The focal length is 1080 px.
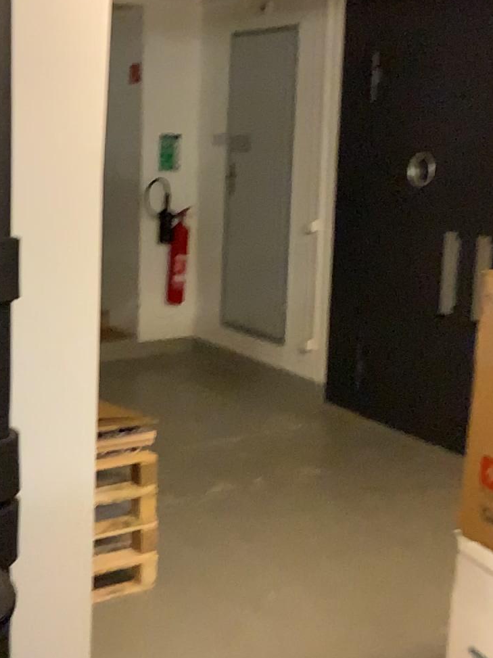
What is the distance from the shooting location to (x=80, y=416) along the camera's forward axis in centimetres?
282

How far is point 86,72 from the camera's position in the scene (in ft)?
8.69

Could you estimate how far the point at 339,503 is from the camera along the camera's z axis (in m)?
4.89

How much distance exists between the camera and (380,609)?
3.93 metres

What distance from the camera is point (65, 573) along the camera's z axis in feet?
9.50

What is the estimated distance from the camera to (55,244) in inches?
103

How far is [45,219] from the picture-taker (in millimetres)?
2578

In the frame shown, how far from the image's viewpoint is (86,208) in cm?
269

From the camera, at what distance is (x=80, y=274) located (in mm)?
2713
